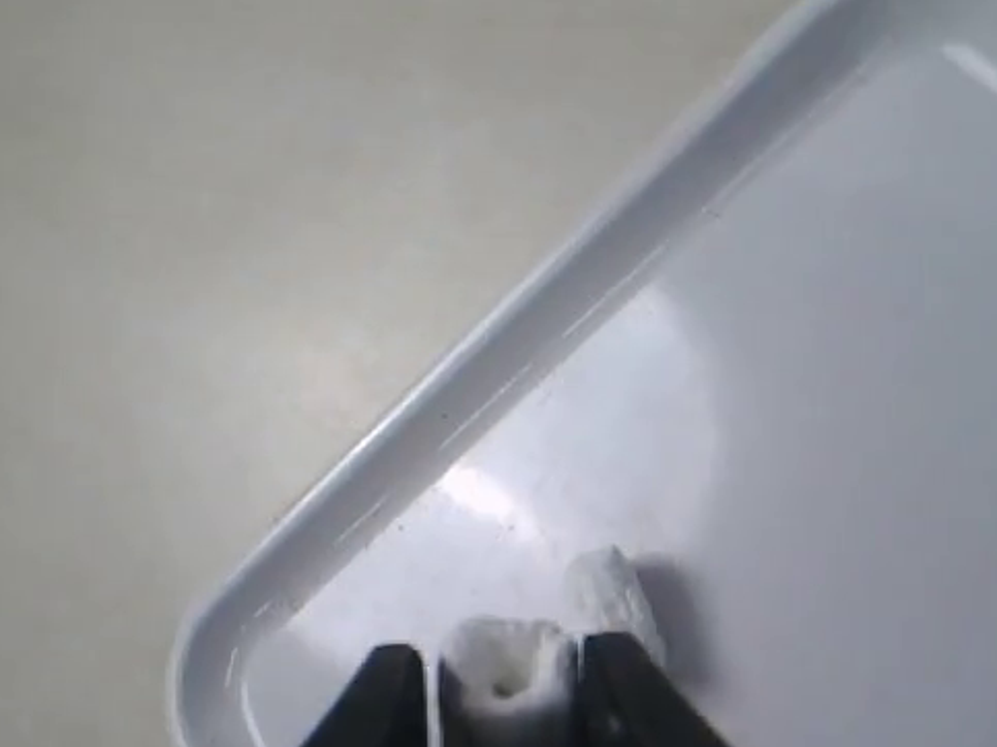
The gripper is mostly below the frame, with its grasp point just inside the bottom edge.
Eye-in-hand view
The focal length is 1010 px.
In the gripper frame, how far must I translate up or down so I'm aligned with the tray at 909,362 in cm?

up: 2.2

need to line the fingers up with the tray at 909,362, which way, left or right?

right

